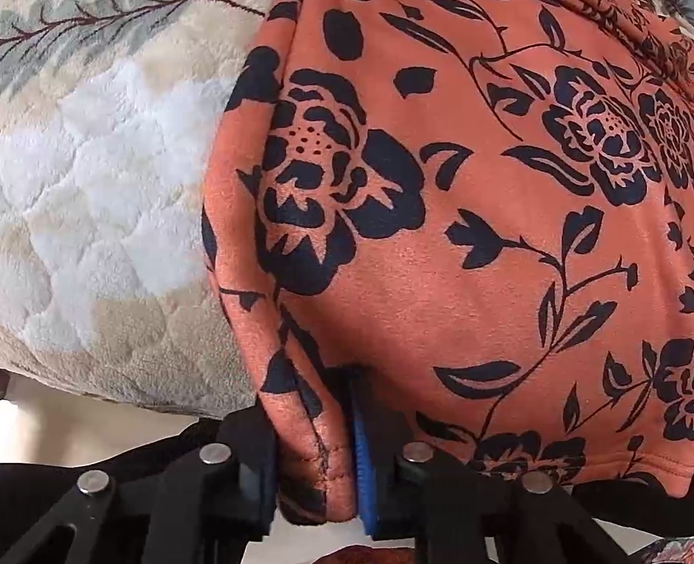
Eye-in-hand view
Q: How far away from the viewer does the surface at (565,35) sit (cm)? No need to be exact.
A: 16
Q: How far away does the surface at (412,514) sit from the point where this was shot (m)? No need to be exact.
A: 0.07
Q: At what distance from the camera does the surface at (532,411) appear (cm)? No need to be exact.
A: 13
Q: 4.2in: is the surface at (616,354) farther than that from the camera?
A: Yes.
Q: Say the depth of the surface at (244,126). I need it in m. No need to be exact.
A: 0.10
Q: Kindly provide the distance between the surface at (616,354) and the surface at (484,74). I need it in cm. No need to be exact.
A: 13
